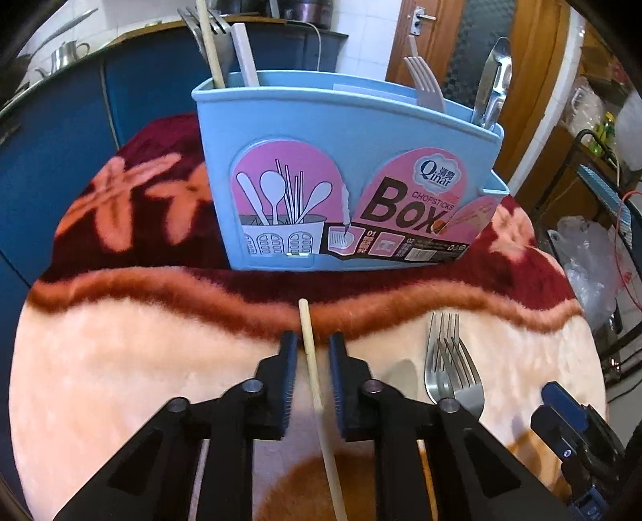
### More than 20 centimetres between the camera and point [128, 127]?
yes

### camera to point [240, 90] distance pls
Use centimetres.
around 6.8 centimetres

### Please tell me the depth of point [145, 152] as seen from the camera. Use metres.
around 0.229 metres

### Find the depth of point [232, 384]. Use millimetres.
around 108 millimetres

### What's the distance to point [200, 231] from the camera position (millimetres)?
around 165 millimetres

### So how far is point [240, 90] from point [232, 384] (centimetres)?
around 12.7 centimetres

